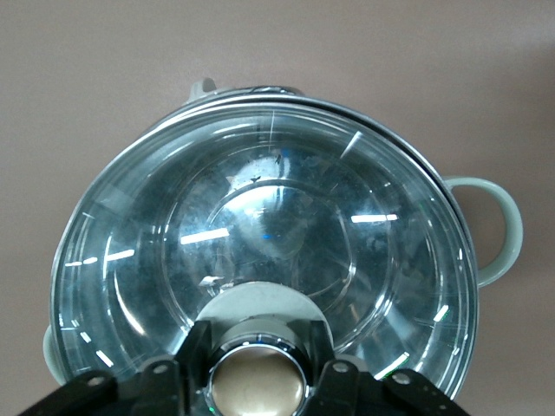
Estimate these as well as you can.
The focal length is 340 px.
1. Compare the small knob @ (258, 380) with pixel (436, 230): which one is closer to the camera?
The small knob @ (258, 380).
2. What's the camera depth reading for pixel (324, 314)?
22.0 centimetres.
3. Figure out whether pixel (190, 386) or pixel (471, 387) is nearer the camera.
Pixel (190, 386).
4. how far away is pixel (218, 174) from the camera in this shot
20.3 centimetres.
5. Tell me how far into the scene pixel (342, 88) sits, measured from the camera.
29.5 centimetres.
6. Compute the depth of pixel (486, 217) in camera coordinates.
31.5 centimetres.
